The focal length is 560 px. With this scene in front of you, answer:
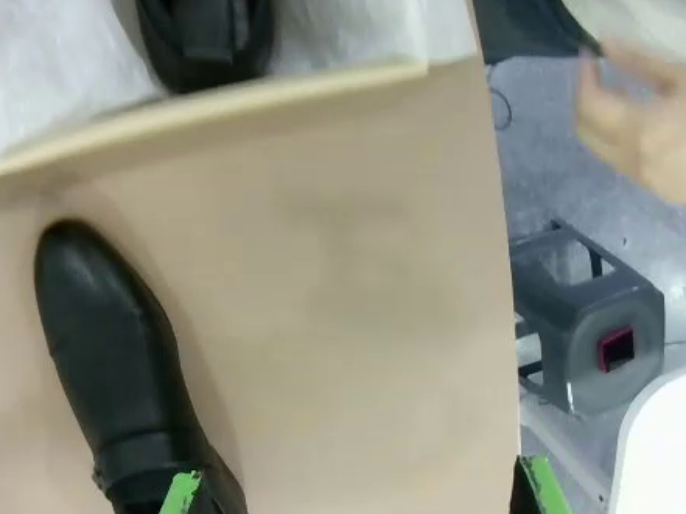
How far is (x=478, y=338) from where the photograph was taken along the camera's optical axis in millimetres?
419

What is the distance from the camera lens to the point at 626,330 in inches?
39.73

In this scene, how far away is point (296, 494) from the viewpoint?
0.426m

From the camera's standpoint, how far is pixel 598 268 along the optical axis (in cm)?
125.2

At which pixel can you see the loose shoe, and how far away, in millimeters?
(133, 397), 313 millimeters

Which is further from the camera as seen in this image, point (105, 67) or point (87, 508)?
point (87, 508)

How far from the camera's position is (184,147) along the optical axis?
0.349m

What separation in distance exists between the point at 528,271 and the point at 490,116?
84.8 centimetres

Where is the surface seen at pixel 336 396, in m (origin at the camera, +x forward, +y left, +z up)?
(0.410, 0.004, -0.103)

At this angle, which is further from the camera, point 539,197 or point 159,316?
point 539,197

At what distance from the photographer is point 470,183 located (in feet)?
1.267

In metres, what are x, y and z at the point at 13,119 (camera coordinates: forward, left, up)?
(0.217, 0.146, 0.064)

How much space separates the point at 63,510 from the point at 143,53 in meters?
0.366

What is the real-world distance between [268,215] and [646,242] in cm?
140.9

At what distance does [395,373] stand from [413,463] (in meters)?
0.087

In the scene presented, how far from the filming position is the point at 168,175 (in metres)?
0.351

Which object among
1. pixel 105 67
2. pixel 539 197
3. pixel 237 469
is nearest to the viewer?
pixel 105 67

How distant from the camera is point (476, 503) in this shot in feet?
1.514
